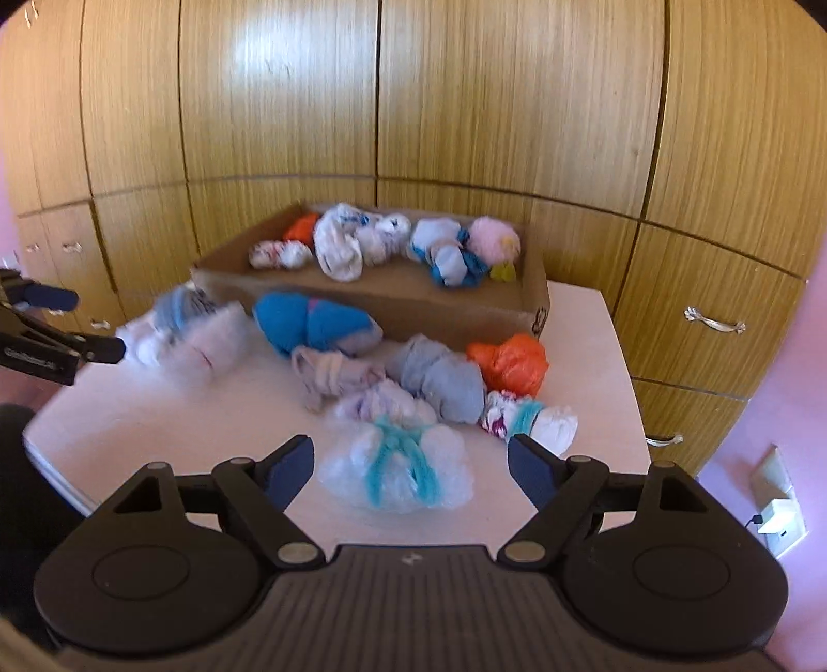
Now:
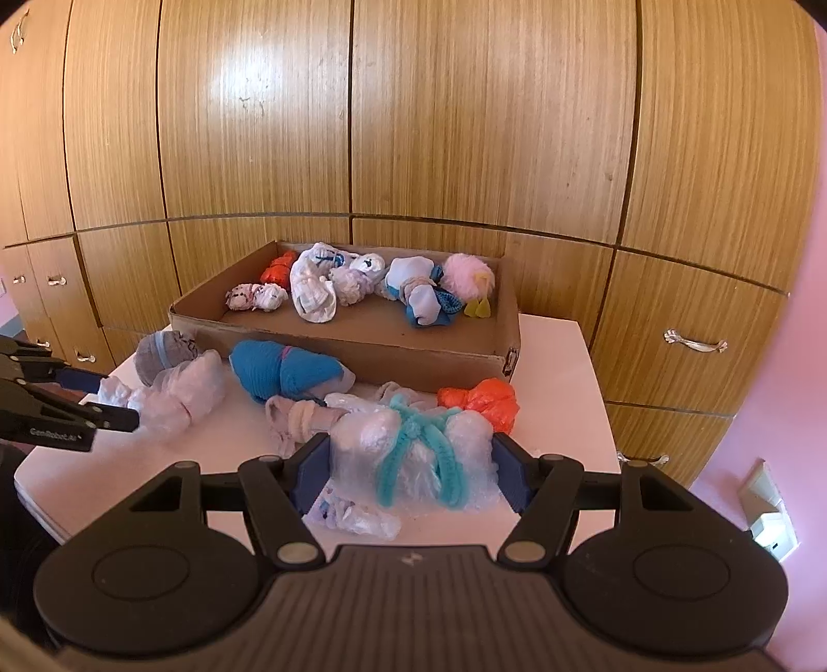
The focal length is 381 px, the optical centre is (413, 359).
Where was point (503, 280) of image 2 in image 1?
[529, 246]
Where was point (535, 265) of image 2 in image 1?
[560, 234]
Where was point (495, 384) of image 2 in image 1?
[525, 340]
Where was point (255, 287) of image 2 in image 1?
[278, 245]
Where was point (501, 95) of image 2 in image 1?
[530, 65]
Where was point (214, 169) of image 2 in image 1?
[238, 132]
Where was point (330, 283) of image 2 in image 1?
[355, 242]
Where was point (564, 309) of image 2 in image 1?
[588, 278]
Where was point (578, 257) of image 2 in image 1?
[603, 228]
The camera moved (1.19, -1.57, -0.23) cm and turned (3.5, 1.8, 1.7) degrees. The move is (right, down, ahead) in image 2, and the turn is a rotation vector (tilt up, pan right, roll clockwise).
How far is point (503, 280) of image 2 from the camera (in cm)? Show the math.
Match in image 1: (529, 246)
Lens distortion: too large to triangulate
Estimated depth ≈ 37.3 cm
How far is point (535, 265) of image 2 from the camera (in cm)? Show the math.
Match in image 1: (560, 234)
Lens distortion: too large to triangulate
Estimated depth ≈ 40.7 cm
